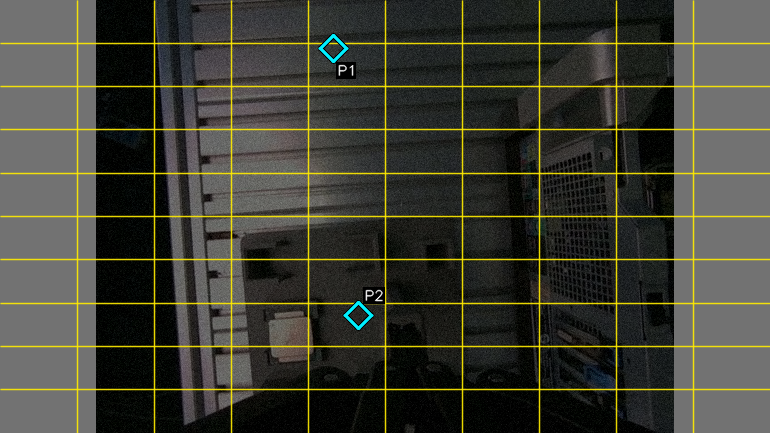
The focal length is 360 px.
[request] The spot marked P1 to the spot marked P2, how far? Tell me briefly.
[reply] roughly 279 mm
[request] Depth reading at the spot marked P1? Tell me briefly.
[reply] Estimated at 373 mm.
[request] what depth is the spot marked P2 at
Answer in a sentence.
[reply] It's about 366 mm away.
